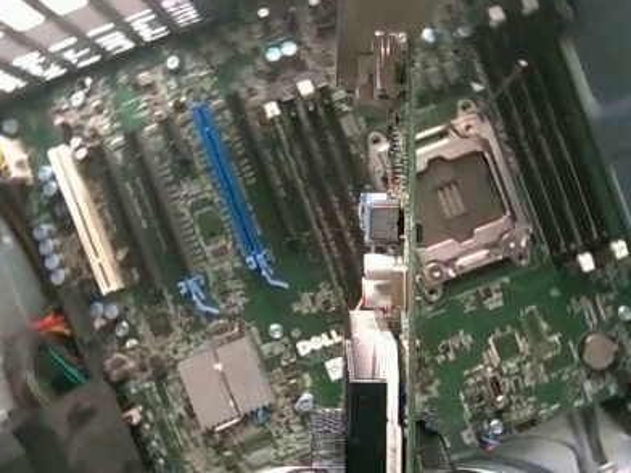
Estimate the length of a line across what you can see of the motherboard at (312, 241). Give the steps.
True size ≈ 30.8 cm
Edge pixels: (87, 320), (593, 143)
Apparent size = √((593 − 87)² + (320 − 143)²) = 536 px
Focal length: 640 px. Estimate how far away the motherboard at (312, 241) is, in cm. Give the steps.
Depth = focal length × true size / apparent size = 640 × 30.8 / 536 = 36.8 cm
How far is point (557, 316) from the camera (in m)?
0.37
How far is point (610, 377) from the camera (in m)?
0.37
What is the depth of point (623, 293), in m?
0.37
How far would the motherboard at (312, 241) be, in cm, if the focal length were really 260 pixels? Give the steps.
Depth = focal length × true size / apparent size = 260 × 30.8 / 536 = 14.9 cm
